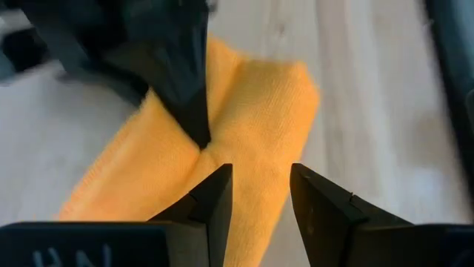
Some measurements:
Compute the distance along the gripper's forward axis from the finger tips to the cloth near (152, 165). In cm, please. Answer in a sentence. In the gripper's forward direction, the gap from the tips to the cloth near (152, 165) measures 2.7 cm.
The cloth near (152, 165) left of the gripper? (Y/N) Y
